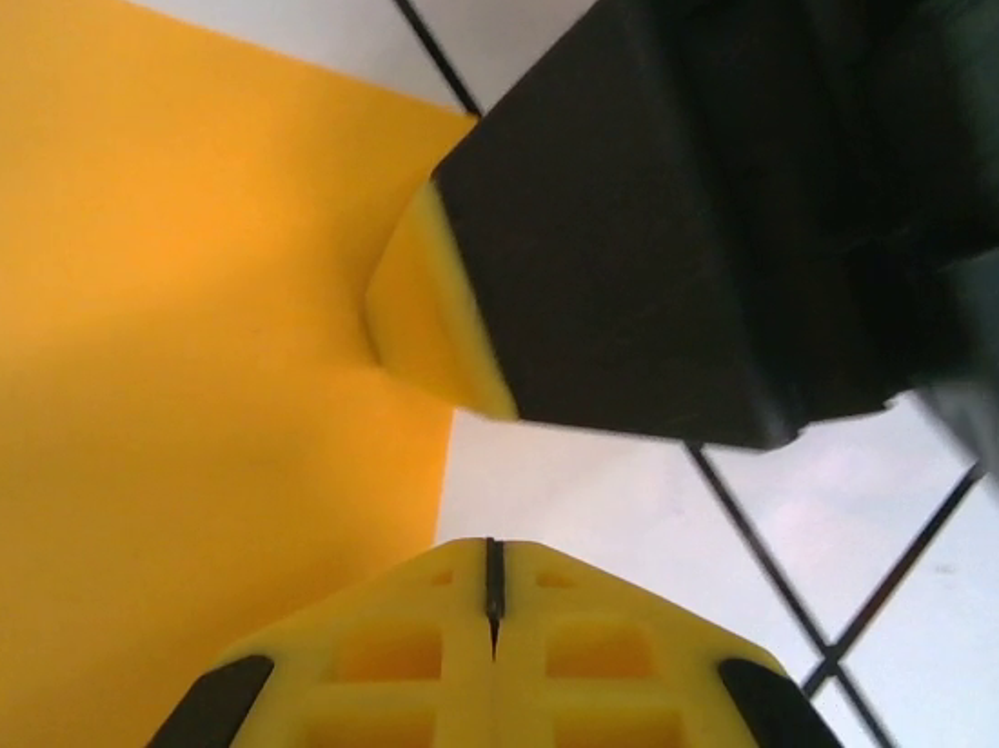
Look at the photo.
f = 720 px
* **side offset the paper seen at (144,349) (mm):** left 57
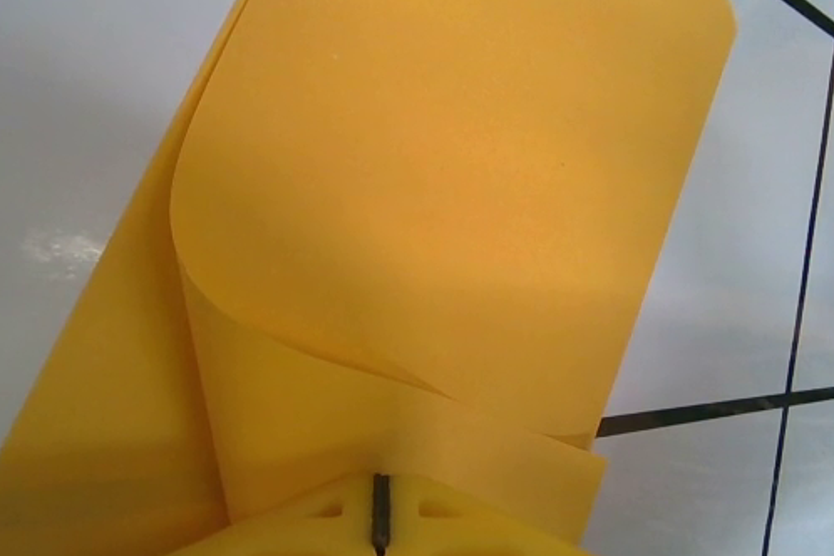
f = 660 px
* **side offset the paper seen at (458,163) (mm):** right 11
